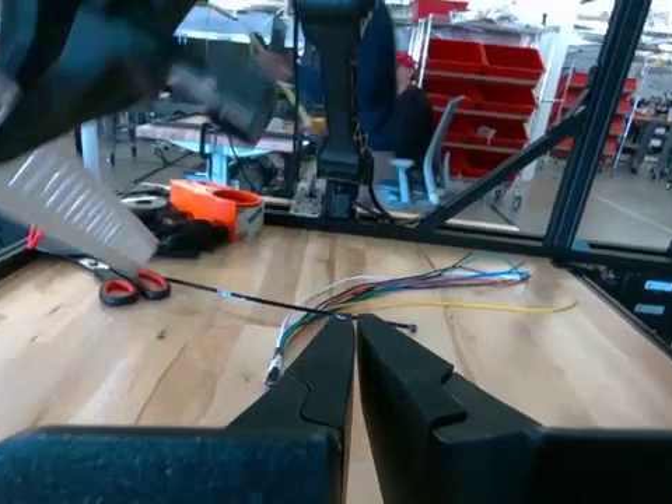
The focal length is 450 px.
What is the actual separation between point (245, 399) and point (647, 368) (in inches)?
15.92

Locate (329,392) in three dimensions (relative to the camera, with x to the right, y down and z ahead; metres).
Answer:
(-0.001, 0.020, 0.066)

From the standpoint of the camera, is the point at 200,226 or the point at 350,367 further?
the point at 200,226

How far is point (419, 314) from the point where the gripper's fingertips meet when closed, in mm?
432

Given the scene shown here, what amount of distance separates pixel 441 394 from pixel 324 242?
2.113ft

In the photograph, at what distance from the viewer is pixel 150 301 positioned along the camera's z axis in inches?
18.85

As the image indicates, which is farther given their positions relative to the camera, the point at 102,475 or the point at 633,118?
the point at 633,118

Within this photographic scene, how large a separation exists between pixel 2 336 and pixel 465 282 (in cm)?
53.5

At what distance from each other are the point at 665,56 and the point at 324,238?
15.195ft

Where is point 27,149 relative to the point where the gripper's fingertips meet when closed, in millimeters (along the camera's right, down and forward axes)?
(-142, -66, 85)

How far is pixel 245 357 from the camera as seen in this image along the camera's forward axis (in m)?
0.408

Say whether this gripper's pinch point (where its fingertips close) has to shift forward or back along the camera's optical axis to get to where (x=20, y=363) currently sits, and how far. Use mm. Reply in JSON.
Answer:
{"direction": "forward", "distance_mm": 250}

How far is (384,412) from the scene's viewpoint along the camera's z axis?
0.263ft

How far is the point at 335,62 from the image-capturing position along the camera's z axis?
0.543m

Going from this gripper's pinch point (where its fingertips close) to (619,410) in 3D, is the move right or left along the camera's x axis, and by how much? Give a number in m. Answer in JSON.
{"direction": "right", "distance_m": 0.241}

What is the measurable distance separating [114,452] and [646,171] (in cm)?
500.7

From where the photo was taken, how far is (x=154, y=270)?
549mm

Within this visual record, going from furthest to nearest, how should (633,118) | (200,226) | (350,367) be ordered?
(633,118) → (200,226) → (350,367)

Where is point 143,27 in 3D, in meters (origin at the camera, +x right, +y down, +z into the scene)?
(-0.089, -0.104, 0.205)

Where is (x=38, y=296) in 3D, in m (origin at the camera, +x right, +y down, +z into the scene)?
(-0.315, 0.047, 0.460)

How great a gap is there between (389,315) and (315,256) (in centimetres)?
17.7

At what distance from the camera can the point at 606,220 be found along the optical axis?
2.991 metres

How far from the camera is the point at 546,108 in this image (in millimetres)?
3738

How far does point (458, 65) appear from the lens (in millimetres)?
3130

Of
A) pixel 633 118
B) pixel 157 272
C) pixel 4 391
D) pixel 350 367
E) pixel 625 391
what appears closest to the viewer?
pixel 350 367

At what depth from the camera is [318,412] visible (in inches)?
2.38

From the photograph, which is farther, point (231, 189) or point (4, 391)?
point (231, 189)
